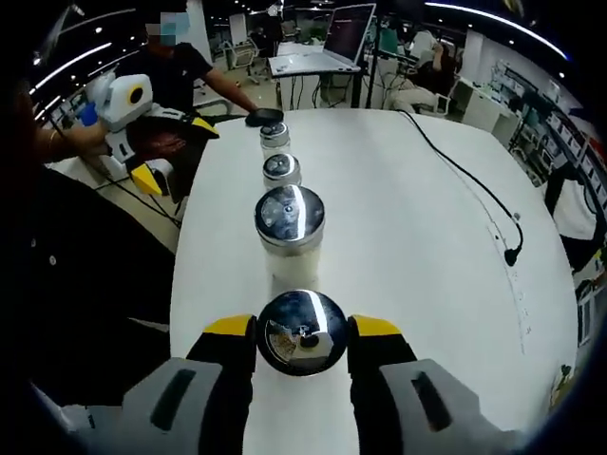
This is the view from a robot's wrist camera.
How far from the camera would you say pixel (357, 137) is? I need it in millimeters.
439 millimeters
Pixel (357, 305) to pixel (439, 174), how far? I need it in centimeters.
35.7 centimeters
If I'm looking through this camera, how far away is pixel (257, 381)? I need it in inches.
6.8 inches
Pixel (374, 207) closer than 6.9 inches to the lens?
No
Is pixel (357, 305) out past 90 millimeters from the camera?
Yes
